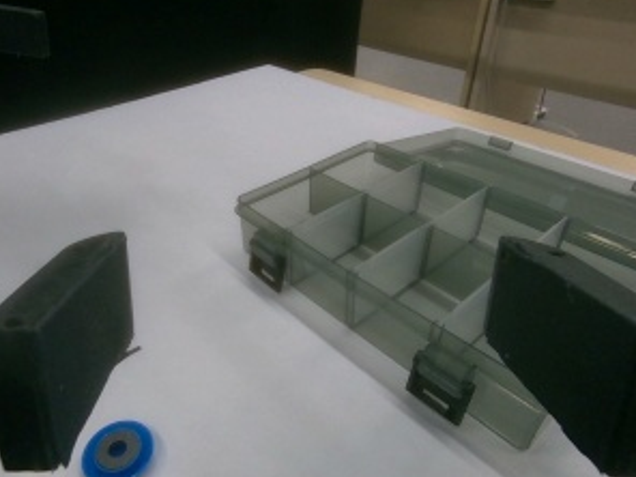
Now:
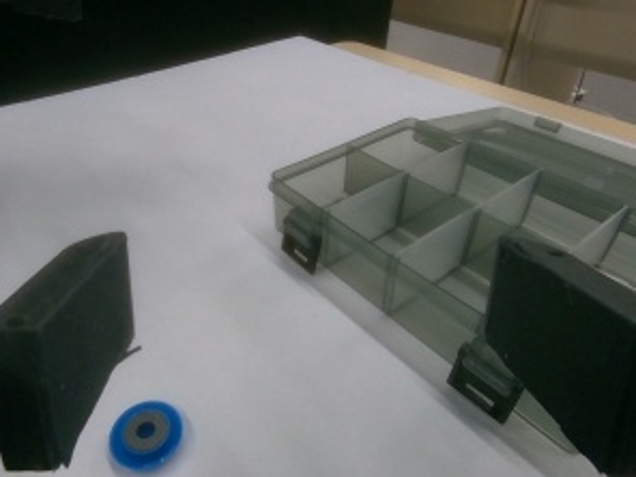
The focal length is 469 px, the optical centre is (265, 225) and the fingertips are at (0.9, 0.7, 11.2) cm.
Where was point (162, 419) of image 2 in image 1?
[133, 438]
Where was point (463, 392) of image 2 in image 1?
[420, 397]
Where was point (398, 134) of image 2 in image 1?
[360, 156]
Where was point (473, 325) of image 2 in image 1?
[428, 334]
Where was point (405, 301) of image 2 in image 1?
[365, 315]
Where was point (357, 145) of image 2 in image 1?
[319, 168]
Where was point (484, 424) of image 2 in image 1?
[440, 426]
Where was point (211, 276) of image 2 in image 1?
[182, 298]
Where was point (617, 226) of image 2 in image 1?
[560, 235]
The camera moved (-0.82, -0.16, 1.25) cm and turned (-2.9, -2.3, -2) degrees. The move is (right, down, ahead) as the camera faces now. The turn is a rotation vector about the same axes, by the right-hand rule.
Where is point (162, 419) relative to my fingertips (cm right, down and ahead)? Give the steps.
Same point in image 1: (133, 438)
Lens distortion: small
With the camera's turn undone = (133, 438) rotated by (2.9, 2.3, 2) degrees = (149, 404)
Parallax in y = 404 - 419 = -15 px
Pixels from centre = 404 - 225 = 179 px
Depth = (focal length * move down - pixels from centre * move ahead) / parallax = (469 * (-0.16) - 179 * 1.25) / (-15) = (-75.04 - 223.75) / (-15) = -298.79 / (-15) = 19.9 cm
Right of the camera = (x - centre x) * depth / focal length = (162 - 265) * 19.9 / 469 = -4.4 cm
Down from the camera = (y - centre y) * depth / focal length = (419 - 225) * 19.9 / 469 = 8.2 cm
Offset = (right, down, depth) - fingertips = (-4.4, 8.2, 19.9) - (0.9, 0.7, 11.2) = (-5.3, 7.5, 8.7) cm
Between the fingers? no
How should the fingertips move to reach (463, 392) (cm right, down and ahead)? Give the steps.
Same point in image 1: (420, 397)
Lens distortion: small
With the camera's turn undone = (420, 397) rotated by (2.9, 2.3, 2) degrees = (433, 378)
Parallax in x = 433 - 463 = -30 px
Pixels from centre = 433 - 265 = 168 px
Depth = (focal length * move right - pixels from centre * move ahead) / parallax = (469 * (-0.82) - 168 * 1.25) / (-30) = (-384.58 - 210) / (-30) = -594.58 / (-30) = 19.8 cm
Right of the camera = (x - centre x) * depth / focal length = (463 - 265) * 19.8 / 469 = 8.4 cm
Down from the camera = (y - centre y) * depth / focal length = (392 - 225) * 19.8 / 469 = 7.1 cm
Offset = (right, down, depth) - fingertips = (8.4, 7.1, 19.8) - (0.9, 0.7, 11.2) = (7.5, 6.4, 8.6) cm
Between the fingers? no
